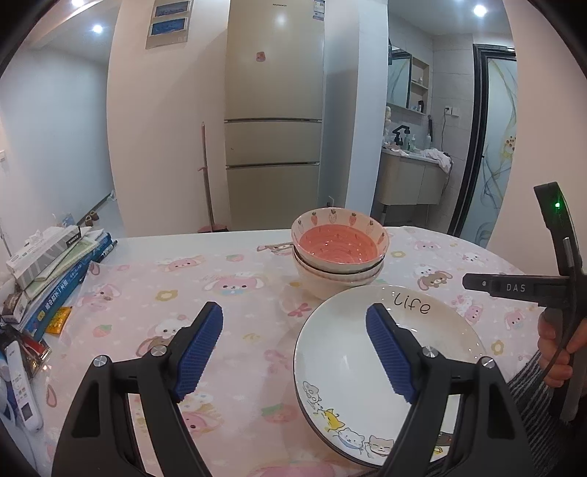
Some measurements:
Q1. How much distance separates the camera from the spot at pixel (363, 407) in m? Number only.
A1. 0.156

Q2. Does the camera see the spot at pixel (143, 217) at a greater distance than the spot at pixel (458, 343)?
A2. yes

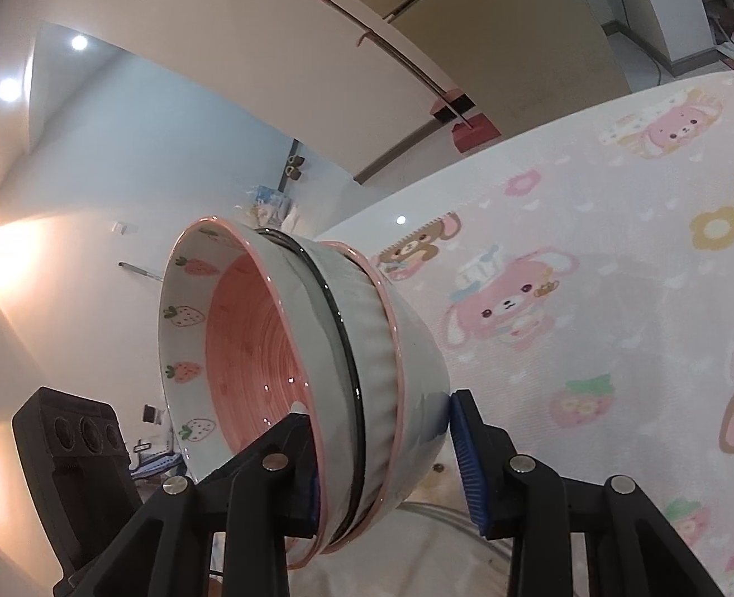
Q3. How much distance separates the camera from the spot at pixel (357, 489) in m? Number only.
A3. 0.081

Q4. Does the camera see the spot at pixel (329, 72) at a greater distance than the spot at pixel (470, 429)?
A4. yes

